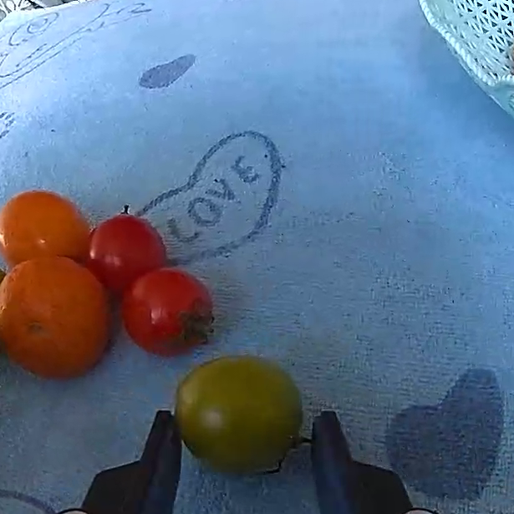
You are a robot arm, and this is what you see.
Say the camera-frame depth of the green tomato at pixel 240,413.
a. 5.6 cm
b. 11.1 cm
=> b. 11.1 cm
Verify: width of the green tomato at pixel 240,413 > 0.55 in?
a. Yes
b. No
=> a. Yes
